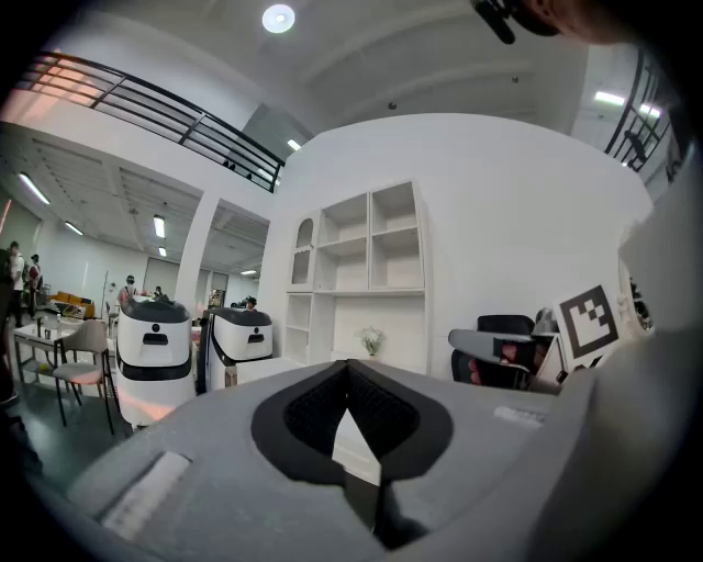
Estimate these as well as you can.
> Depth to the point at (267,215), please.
2.29 meters
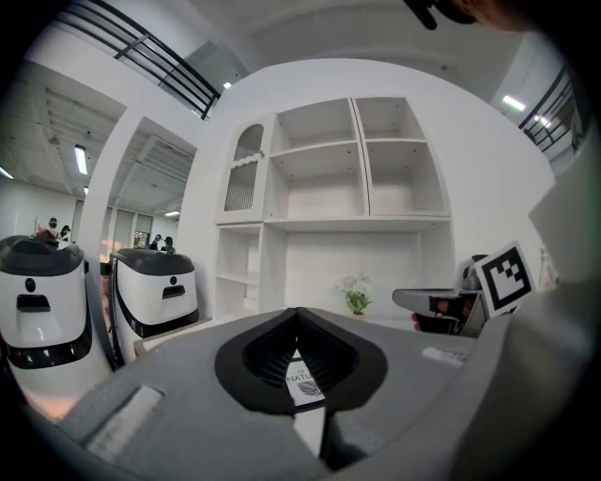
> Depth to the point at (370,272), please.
0.63 meters
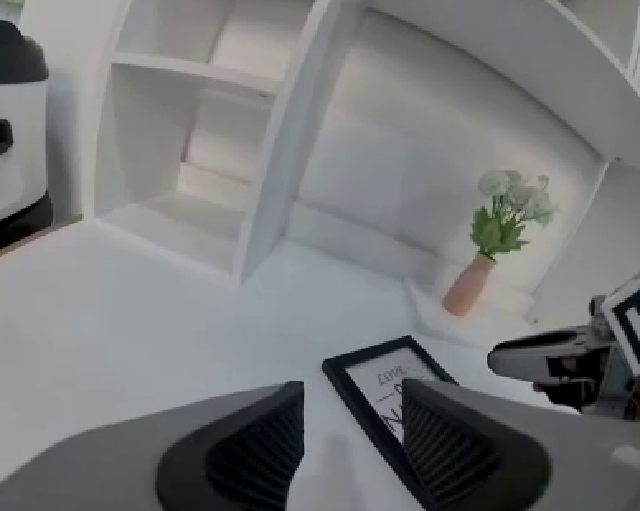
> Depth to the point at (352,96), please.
0.44 meters
